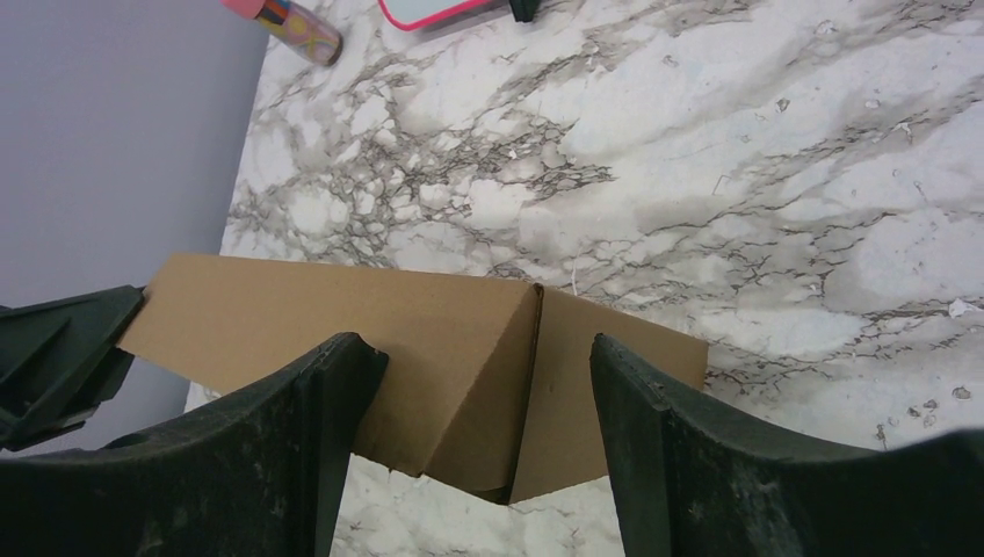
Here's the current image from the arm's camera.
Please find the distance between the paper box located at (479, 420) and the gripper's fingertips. About 0.026 metres.
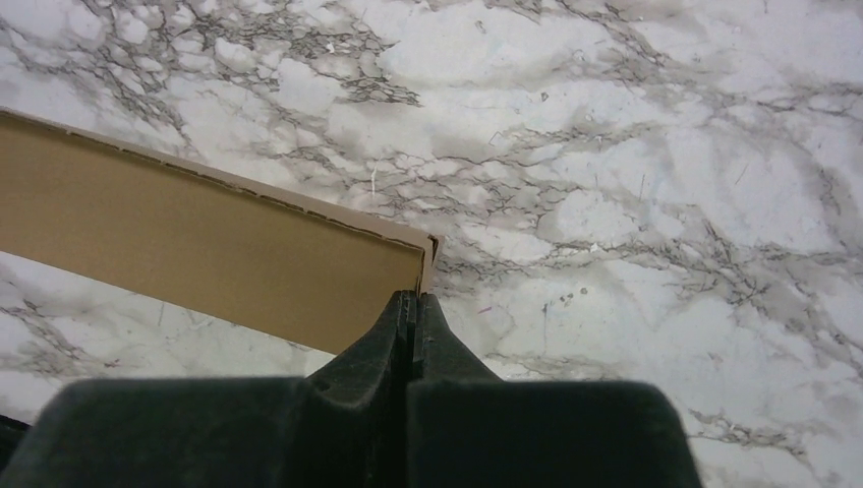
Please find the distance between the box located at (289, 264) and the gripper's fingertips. About 0.073 metres.
